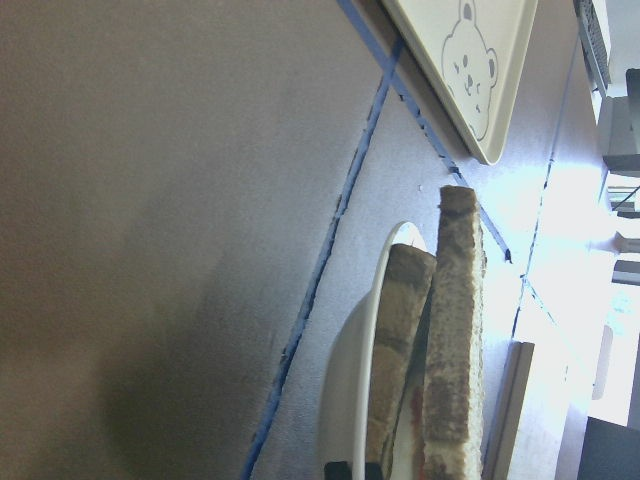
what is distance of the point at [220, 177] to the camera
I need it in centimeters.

19.8 centimeters

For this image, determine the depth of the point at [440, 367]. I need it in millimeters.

154 millimeters

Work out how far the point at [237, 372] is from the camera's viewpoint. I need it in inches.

8.5 inches

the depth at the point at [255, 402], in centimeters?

22.6 centimeters

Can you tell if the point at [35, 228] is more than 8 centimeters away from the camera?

yes

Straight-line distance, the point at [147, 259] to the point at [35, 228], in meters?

0.040 meters

